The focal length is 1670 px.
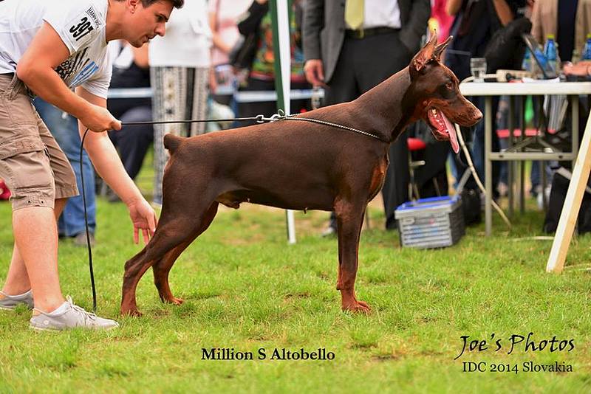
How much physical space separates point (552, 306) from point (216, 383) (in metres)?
2.77

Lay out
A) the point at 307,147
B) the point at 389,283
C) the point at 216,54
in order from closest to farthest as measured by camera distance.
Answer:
the point at 307,147 < the point at 389,283 < the point at 216,54

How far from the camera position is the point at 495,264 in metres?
11.1

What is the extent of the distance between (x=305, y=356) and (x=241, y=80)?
1390cm

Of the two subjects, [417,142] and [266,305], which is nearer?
[266,305]

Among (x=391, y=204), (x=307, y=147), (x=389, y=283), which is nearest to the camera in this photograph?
(x=307, y=147)

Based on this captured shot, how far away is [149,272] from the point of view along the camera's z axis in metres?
11.4

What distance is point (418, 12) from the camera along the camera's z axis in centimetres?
1320

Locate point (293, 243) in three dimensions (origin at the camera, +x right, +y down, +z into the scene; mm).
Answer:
(-15, 373, 13484)

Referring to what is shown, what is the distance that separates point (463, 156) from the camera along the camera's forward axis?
14.8 meters

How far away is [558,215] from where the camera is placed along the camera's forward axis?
12984mm

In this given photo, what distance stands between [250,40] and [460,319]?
37.5ft

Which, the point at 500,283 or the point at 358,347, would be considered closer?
the point at 358,347

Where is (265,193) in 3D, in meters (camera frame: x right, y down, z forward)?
(-0.15, -0.02, 8.61)

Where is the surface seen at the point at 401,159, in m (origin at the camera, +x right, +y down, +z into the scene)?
(0.87, -0.31, 13.70)

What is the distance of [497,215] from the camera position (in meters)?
15.4

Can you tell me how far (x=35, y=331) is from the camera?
323 inches

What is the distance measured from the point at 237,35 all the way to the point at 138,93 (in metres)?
1.74

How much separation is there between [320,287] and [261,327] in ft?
5.84

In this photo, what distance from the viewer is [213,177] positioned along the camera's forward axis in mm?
8375

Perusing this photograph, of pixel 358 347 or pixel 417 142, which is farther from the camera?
pixel 417 142

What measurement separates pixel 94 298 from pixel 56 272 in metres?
0.61

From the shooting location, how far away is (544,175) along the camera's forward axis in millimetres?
15344
